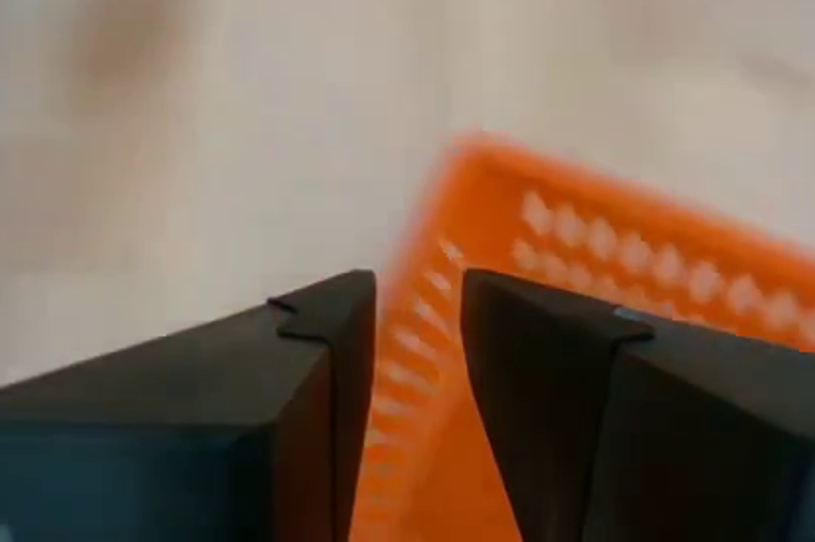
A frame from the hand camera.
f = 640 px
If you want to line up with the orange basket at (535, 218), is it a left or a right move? right
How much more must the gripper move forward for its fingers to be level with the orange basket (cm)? 8
